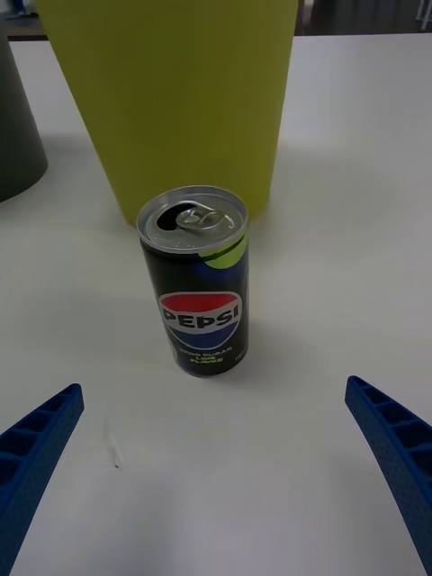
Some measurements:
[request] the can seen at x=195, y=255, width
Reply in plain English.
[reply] I'd estimate 4.7cm.
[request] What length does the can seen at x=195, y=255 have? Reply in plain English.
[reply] About 10.9cm.
